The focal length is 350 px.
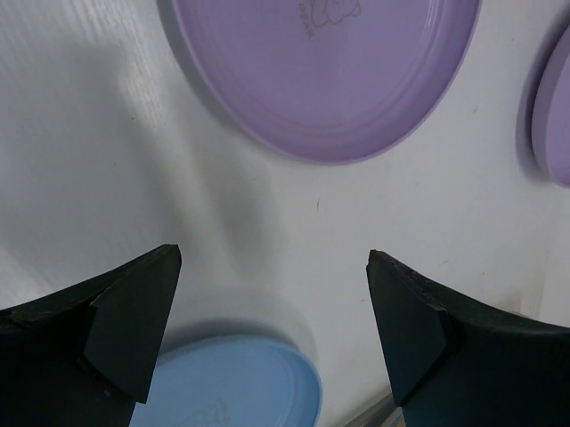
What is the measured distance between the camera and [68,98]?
6.56 inches

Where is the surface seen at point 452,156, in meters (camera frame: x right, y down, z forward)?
(0.147, -0.053, 0.305)

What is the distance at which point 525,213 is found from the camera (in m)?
0.397

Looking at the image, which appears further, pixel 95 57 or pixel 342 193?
pixel 342 193

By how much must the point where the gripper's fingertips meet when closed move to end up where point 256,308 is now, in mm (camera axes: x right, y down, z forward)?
(-15, 53, 116)

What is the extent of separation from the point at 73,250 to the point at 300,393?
0.727 ft

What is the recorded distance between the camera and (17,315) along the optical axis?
73 mm

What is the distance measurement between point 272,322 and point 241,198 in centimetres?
11.0

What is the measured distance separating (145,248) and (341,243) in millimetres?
147

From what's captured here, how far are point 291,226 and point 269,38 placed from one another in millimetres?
122

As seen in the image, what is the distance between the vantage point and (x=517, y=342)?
53 millimetres

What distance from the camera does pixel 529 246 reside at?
1.416 feet

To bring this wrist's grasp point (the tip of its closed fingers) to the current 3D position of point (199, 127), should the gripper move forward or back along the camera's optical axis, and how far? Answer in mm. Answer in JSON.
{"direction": "forward", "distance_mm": 49}

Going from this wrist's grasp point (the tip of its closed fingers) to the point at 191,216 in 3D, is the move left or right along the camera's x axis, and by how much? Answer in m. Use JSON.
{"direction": "left", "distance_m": 0.052}

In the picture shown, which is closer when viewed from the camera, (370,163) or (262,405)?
(370,163)

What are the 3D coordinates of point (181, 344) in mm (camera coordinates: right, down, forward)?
(-74, 91, 247)

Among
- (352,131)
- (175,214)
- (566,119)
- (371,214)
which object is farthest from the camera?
(566,119)

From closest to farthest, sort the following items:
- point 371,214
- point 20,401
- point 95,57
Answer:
1. point 20,401
2. point 95,57
3. point 371,214

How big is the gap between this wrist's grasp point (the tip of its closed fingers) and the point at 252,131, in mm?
74

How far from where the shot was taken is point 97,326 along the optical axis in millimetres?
87

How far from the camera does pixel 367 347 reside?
1.145 ft

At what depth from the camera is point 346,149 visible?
22.9cm

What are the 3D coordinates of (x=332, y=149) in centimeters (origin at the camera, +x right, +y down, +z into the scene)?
(3.1, -4.4, 22.5)

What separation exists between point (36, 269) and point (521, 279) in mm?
521

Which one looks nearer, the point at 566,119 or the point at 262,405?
the point at 262,405

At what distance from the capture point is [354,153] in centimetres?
22.9

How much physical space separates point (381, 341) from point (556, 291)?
0.546 meters
